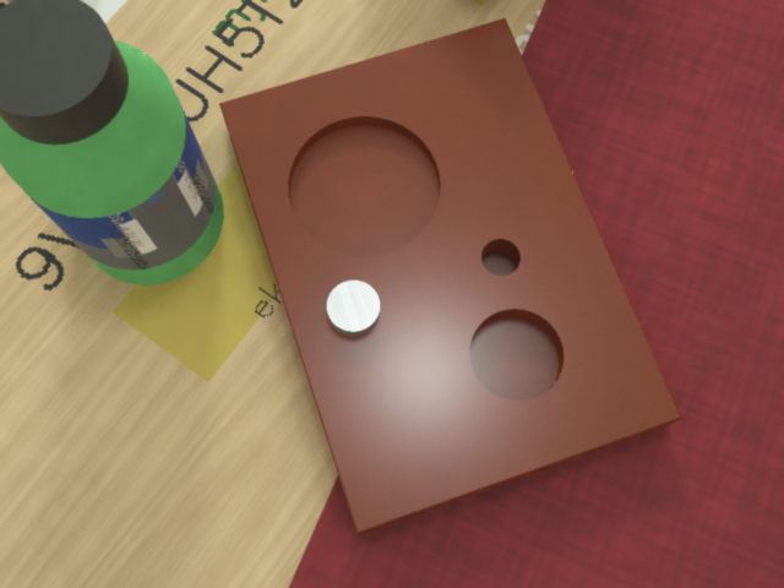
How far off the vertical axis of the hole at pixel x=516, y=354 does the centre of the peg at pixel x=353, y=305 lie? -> 48 millimeters
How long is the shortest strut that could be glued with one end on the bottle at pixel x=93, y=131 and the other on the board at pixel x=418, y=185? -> 8 millimeters
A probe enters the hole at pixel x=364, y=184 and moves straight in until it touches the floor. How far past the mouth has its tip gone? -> 6 millimeters
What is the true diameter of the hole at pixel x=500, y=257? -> 11 millimeters
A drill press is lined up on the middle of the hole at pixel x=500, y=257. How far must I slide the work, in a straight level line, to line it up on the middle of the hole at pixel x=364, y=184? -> 46 millimeters
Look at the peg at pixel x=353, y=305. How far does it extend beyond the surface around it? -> 6 millimeters
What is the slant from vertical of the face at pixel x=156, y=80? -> 28 degrees
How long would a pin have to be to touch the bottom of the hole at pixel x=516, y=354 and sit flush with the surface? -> 8 millimeters
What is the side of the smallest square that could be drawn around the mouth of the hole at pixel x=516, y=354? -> 27 millimeters
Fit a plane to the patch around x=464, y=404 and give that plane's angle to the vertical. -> 90 degrees
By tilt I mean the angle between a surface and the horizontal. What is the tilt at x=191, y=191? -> 90 degrees
